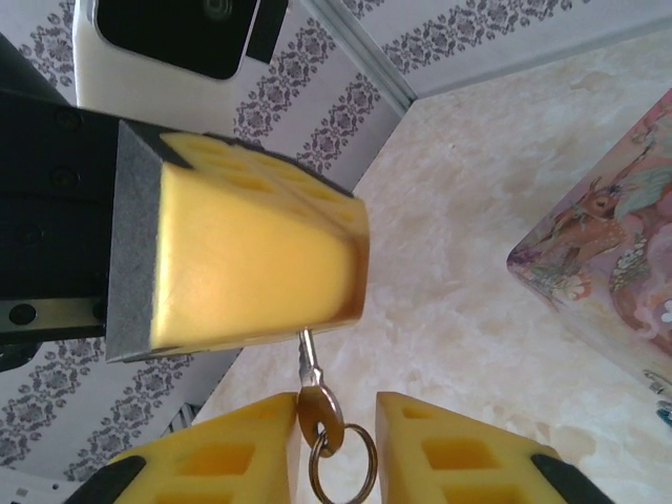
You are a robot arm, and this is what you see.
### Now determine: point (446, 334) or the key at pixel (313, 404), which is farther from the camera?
Point (446, 334)

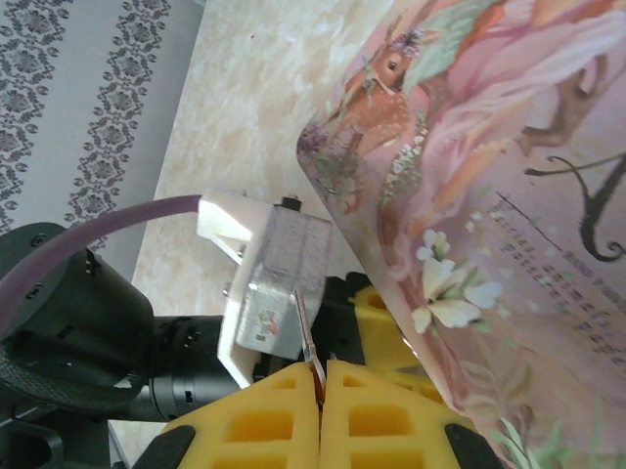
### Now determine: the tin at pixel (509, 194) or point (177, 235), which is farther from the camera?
Point (177, 235)

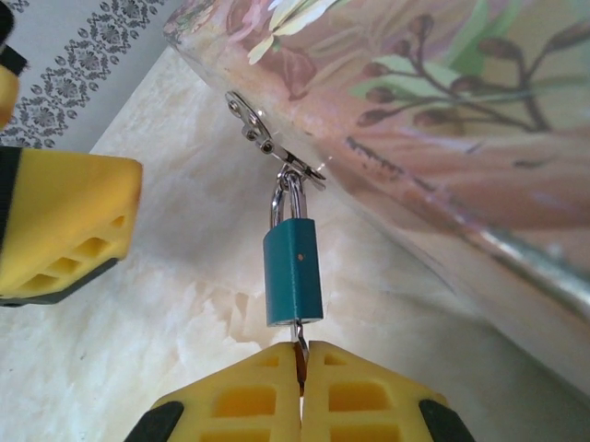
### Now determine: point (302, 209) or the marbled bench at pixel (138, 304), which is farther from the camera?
The marbled bench at pixel (138, 304)

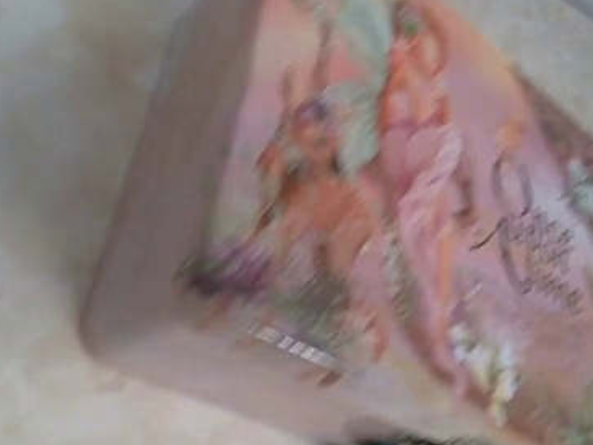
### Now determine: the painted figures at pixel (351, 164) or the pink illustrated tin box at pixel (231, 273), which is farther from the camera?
The painted figures

